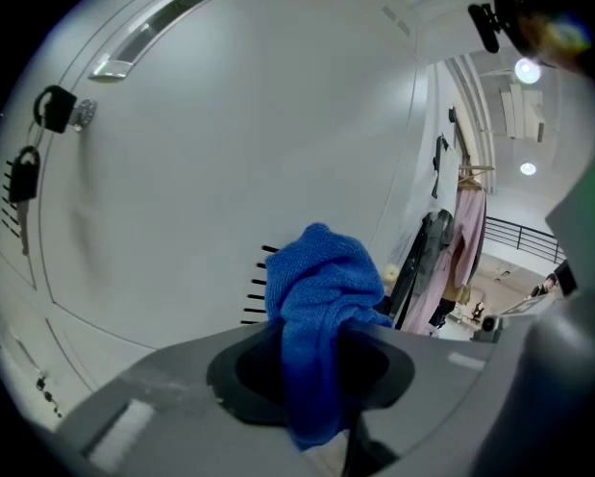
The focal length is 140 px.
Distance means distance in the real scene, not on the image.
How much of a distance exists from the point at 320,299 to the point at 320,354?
0.120 ft

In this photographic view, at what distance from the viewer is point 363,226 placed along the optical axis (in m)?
0.108

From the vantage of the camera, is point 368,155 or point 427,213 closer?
point 368,155

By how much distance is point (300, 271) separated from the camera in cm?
7.6

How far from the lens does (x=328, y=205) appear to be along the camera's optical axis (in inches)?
3.71

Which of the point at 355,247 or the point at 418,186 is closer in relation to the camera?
the point at 355,247

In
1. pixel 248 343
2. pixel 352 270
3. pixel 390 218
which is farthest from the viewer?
pixel 390 218

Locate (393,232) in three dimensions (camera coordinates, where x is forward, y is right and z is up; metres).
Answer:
(0.126, 0.094, 0.007)

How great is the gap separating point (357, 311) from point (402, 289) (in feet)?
1.657

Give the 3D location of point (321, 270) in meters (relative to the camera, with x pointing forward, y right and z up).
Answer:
(0.077, 0.013, -0.018)

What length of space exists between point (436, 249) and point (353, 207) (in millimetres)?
699

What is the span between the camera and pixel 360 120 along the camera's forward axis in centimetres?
8.4

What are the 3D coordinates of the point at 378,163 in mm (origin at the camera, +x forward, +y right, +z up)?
(98, 63, 60)

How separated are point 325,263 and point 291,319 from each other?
38 millimetres

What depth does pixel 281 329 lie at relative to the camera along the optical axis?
7.8 centimetres

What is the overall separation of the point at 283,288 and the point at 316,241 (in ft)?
0.106

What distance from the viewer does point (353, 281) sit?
3.09 inches

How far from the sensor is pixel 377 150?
3.72 inches

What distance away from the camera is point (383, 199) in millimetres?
109

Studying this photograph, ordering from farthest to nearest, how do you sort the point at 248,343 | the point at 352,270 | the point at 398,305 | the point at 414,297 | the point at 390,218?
the point at 414,297 > the point at 398,305 > the point at 390,218 > the point at 352,270 > the point at 248,343

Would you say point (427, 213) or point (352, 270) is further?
point (427, 213)

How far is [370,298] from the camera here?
0.086 metres

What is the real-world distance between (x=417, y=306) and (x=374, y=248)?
2.271 ft
